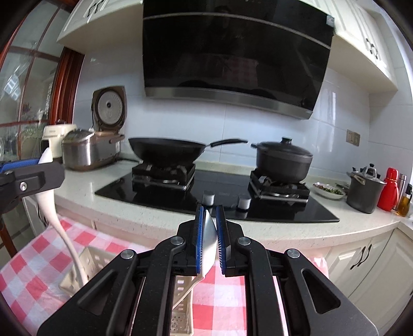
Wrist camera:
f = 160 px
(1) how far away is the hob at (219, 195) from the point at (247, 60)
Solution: 60.0 cm
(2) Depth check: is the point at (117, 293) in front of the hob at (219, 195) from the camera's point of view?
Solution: yes
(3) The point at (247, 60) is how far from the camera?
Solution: 57.9 cm
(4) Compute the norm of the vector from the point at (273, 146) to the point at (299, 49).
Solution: 51.2 cm
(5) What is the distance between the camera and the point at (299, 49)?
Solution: 48.0 cm
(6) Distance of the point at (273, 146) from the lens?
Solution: 53.2 cm
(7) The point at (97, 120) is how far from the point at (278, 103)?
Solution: 105.8 cm
